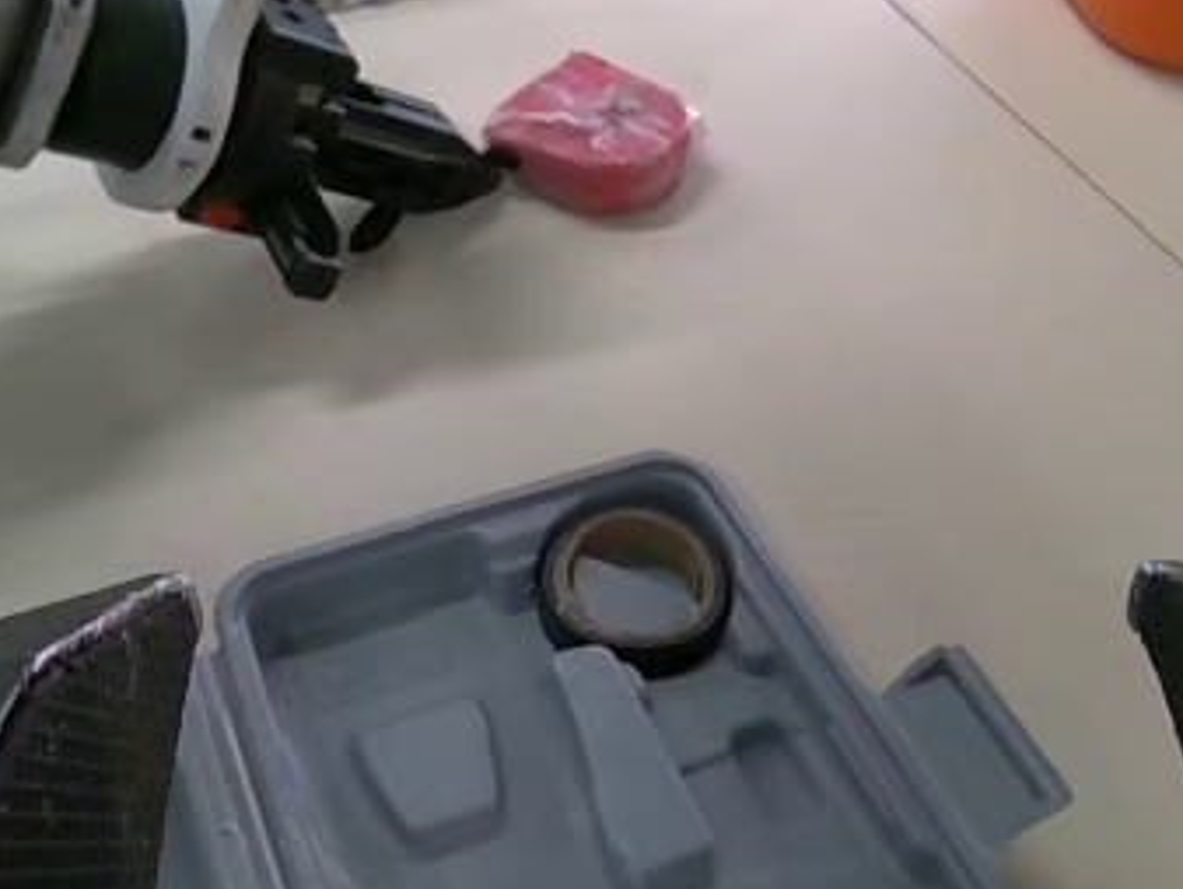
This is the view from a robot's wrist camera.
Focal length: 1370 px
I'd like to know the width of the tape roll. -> 4.4 centimetres.
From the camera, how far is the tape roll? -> 32.1 centimetres.
